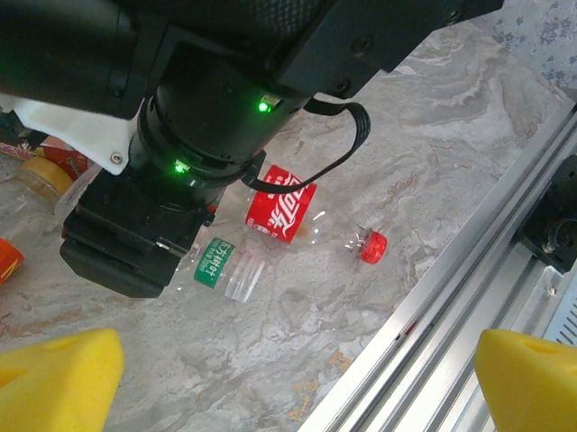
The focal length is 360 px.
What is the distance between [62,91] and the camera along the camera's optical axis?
108 millimetres

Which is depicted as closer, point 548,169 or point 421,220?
point 421,220

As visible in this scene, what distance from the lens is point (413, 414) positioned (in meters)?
0.305

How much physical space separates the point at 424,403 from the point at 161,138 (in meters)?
0.308

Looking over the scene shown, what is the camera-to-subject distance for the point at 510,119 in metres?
0.525

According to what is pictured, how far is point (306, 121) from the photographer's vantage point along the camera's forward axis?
429mm

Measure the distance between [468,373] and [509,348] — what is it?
30.5 cm

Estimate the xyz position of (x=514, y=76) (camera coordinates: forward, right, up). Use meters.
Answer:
(0.579, 0.366, 0.233)

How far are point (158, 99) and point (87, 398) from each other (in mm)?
114

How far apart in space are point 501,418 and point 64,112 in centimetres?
20.6

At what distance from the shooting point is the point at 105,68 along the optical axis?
0.106m

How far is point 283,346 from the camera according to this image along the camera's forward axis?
306 millimetres

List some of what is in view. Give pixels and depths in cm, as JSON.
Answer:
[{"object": "green-labelled bottle", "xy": [221, 264], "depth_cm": 27.7}, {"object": "red-labelled bottle", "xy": [281, 205], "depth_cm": 30.2}, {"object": "red cap", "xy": [371, 246], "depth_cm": 32.4}]

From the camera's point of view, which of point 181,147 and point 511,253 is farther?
point 511,253

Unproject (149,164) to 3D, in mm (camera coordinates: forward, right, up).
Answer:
(173, -70, 26)

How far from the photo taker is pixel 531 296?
38.8 cm

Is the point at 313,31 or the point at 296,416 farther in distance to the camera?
the point at 296,416

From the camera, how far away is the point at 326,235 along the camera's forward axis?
0.365 meters
